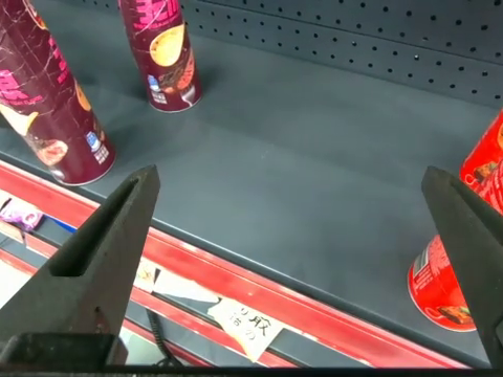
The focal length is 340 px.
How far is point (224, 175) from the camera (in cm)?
33.6
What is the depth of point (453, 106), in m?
0.395
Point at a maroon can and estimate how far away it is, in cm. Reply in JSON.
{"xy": [155, 27], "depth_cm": 30.8}
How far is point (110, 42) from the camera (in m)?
0.484
